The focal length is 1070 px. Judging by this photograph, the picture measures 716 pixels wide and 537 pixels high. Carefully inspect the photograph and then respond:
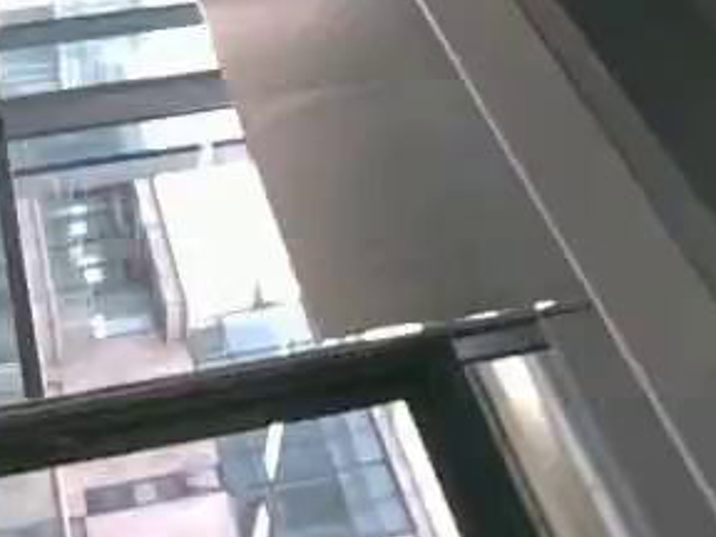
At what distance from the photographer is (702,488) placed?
2757mm

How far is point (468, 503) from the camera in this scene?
2.908 metres

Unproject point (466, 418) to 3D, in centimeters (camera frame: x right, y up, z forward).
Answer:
(27.6, -40.2, 304.4)

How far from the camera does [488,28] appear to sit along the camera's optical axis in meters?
3.660

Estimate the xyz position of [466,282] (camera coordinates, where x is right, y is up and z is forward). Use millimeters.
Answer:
(296, -33, 3199)

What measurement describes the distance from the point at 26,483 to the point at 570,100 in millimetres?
2014

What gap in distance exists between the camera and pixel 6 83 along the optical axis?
3.747 meters

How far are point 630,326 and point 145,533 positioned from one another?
138.6cm

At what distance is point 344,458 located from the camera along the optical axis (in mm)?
2974

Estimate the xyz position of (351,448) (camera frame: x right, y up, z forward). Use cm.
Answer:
(-3.1, -48.4, 299.5)

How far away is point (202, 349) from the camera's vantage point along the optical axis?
3225mm

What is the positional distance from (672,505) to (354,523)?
779mm

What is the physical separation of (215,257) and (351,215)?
46.9cm

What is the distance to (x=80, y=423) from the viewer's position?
9.449 ft

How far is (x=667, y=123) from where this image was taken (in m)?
3.240

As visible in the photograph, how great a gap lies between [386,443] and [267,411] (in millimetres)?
333

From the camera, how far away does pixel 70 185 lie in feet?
11.578

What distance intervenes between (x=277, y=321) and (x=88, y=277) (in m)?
0.615
